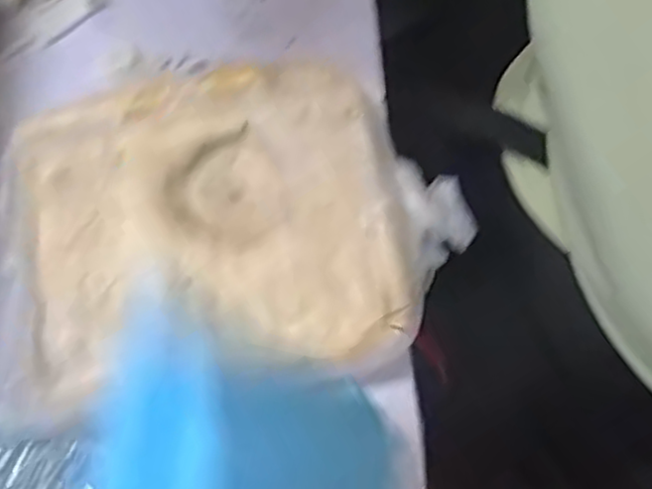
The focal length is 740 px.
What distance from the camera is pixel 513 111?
44.5cm

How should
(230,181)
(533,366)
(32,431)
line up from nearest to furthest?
(32,431) → (230,181) → (533,366)

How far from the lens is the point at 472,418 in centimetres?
45.3

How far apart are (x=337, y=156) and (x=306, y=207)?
0.03m

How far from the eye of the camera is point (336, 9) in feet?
1.37

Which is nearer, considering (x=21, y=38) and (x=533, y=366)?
(x=21, y=38)

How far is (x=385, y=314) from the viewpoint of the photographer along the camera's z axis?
347 millimetres

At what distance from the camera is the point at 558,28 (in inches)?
11.95

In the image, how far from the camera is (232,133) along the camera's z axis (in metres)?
0.37

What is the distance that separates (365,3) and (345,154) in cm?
10.8

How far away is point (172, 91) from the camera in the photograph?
1.182 ft

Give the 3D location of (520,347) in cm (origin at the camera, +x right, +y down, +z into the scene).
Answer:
(11.8, 6.2, 45.4)

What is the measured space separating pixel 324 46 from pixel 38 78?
15.8 cm

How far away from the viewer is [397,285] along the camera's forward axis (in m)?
0.35

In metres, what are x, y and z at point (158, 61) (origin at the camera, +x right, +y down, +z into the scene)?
(-0.093, -0.102, 0.407)

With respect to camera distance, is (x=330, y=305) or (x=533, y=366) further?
(x=533, y=366)

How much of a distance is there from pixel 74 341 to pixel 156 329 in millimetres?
38

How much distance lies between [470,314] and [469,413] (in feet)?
0.19

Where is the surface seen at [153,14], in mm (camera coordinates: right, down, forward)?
(-98, -132, 419)

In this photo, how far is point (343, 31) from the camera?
414 mm

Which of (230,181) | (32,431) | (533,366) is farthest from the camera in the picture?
(533,366)

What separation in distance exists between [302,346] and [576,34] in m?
0.18

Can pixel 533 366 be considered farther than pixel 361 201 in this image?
Yes
